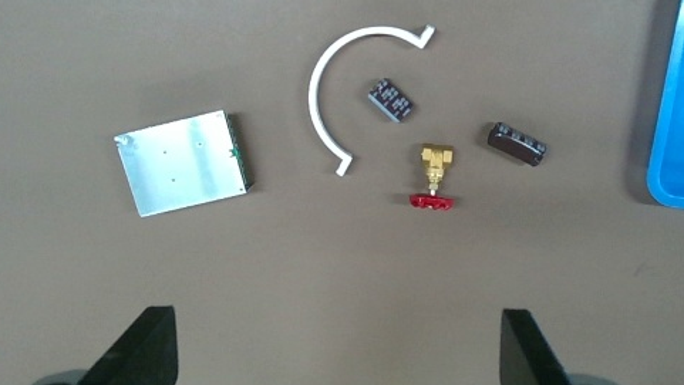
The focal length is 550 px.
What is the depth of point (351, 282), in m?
0.68
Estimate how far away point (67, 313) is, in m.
0.70
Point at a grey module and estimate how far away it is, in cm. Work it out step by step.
Pixel: (386, 95)
Edge pixels: (374, 85), (407, 115)
Size in pixels = sqrt((407 - 374)**2 + (115 - 85)**2) = 45 px
Actual size ~ 5.0 cm
Distance = focal length * actual size / size in pixels = 550 * 5.0 / 45 = 61.1 cm
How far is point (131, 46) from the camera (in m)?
0.64
